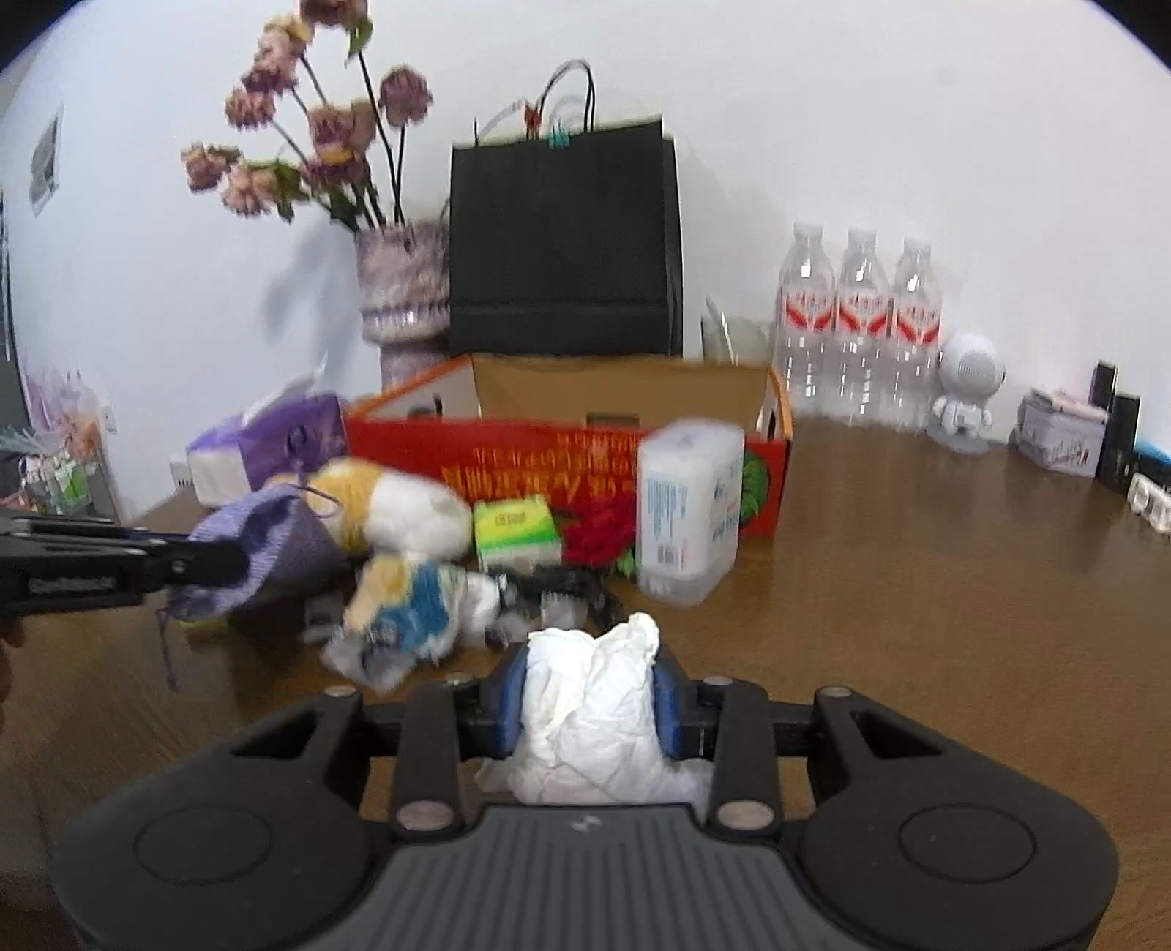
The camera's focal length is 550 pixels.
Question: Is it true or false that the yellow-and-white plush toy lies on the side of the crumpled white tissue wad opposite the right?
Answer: true

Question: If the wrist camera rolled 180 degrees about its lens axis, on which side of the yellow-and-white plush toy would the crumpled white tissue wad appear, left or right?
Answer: left

